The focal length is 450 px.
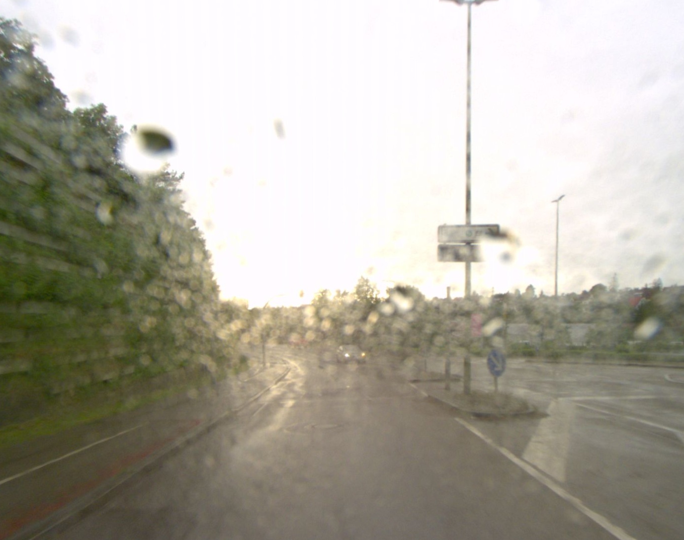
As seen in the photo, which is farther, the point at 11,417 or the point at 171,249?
the point at 171,249

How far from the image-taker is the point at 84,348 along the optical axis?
1095cm

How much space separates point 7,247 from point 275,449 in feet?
23.9

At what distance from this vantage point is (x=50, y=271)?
11.4m

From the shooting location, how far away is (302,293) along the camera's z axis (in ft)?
126

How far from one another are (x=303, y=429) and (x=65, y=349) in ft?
19.5

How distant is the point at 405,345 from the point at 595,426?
4593 centimetres

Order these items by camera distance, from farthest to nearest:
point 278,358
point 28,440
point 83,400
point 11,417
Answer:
point 278,358 → point 83,400 → point 11,417 → point 28,440

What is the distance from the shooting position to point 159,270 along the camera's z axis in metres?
19.3

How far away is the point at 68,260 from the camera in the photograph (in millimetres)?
12619

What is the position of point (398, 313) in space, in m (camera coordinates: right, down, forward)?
(6.49, 5.19, 52.58)

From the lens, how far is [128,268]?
16.6m

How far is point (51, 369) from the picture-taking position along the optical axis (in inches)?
361

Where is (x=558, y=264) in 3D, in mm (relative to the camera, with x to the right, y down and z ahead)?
(13660, -210, 29303)

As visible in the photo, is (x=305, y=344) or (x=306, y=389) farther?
(x=305, y=344)

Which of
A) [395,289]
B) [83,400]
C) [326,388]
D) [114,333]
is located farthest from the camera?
[395,289]

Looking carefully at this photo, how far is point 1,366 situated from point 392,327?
4543cm

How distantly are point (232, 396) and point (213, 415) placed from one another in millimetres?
4729

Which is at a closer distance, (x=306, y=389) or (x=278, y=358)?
(x=306, y=389)

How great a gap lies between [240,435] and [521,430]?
5.29 metres

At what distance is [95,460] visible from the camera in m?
6.09

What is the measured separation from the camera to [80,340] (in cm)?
1090

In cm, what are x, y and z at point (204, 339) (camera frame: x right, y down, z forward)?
(-732, 371, 2360)
